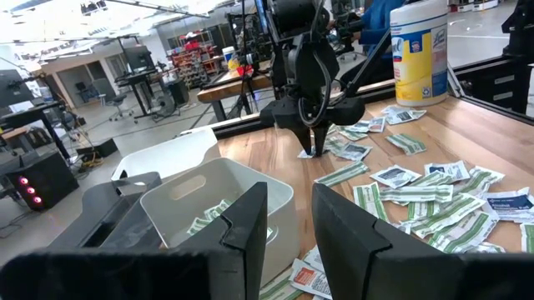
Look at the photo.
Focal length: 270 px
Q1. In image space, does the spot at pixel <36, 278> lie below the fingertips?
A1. yes

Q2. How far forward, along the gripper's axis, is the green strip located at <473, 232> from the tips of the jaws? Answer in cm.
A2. 14.0 centimetres

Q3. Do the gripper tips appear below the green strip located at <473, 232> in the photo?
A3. no

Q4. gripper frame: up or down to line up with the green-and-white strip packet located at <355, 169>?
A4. down

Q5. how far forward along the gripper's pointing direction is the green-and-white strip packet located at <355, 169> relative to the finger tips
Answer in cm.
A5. 32.6 centimetres

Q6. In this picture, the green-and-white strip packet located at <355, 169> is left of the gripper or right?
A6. right

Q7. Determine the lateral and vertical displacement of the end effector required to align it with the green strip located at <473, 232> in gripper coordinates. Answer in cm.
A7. 20.4 centimetres to the right / 11.8 centimetres down

